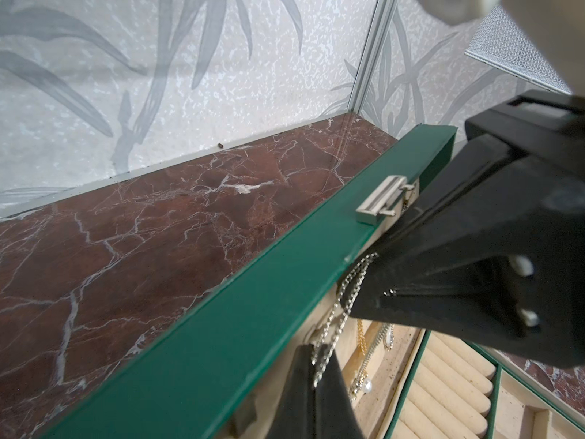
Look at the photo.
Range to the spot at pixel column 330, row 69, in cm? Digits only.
61
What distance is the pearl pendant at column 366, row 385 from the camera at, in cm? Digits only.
18
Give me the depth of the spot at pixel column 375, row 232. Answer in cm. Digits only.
9
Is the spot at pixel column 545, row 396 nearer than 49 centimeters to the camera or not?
Yes.
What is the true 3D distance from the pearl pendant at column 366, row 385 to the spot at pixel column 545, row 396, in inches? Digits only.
7
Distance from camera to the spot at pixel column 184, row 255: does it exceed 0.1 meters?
Yes.
